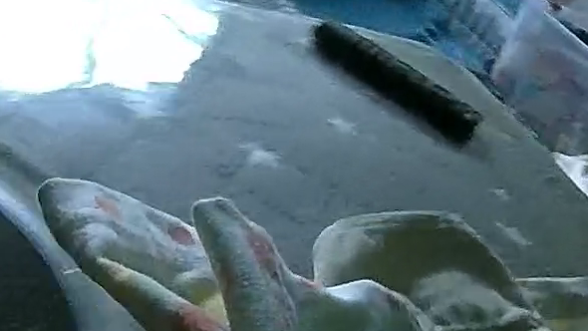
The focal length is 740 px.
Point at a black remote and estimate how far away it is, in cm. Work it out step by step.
Position in the image: (337, 43)
Edges: (315, 27), (473, 130)
Apparent size = √((473 - 315)² + (130 - 27)²) = 189 px
True size ≈ 16.6 cm
Depth = focal length · true size / apparent size = 740 · 16.6 / 189 = 65.0 cm
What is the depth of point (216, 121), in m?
0.467
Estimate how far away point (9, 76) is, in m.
0.408
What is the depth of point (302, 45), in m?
0.617
